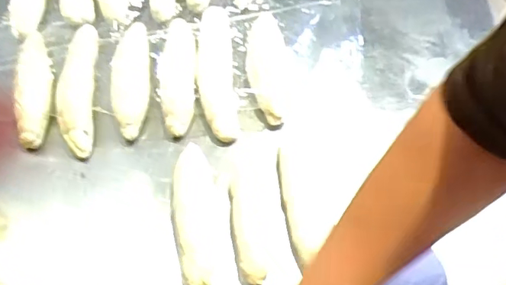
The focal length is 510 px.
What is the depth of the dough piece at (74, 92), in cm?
57.4
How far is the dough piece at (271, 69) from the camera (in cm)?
55.9
